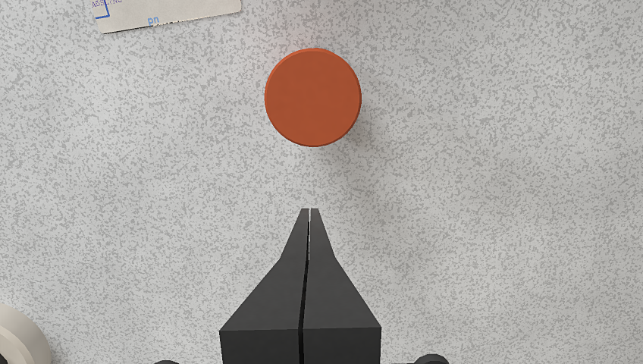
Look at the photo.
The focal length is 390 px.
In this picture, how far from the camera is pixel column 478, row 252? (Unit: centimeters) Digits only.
27.8
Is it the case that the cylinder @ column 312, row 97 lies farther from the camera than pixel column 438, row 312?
no
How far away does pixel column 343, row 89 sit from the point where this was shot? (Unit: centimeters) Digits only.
16.1
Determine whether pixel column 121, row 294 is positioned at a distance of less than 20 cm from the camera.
no
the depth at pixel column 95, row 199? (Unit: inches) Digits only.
10.5
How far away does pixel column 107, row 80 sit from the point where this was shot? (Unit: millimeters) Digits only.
240
